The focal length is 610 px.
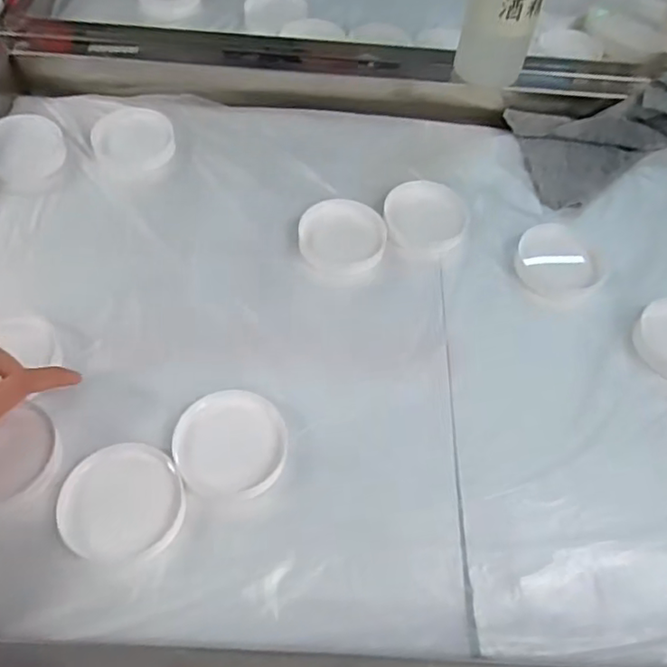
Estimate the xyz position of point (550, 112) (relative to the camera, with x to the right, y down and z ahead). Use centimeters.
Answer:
(23.8, -24.1, 66.4)

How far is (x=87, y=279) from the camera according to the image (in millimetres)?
516

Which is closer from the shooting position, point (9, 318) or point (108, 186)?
point (9, 318)

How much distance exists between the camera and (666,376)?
49.4 centimetres

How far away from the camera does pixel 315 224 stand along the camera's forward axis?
1.797 ft

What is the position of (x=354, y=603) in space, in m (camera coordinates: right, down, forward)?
(0.013, 0.169, 0.380)

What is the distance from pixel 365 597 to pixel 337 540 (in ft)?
0.13

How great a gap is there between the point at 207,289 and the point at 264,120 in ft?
0.73

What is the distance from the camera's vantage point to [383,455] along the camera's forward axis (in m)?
0.44

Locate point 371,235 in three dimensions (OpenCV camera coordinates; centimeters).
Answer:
(3.4, -8.8, 54.7)

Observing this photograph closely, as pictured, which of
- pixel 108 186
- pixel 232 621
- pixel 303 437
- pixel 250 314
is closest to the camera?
pixel 232 621

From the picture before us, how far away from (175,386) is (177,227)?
0.544 feet

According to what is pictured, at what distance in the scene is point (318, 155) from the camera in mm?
609

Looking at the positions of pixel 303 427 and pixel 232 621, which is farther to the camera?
pixel 303 427

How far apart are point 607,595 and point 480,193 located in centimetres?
36.7

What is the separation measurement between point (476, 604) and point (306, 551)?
0.11 metres

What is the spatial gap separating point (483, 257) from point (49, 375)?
1.211 ft

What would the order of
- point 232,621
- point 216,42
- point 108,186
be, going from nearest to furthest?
point 232,621
point 108,186
point 216,42

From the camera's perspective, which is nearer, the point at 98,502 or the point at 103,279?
the point at 98,502

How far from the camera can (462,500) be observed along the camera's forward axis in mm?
425

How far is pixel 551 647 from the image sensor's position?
14.59 inches

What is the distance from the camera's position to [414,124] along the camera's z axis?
2.151ft

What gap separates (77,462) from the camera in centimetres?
41.2
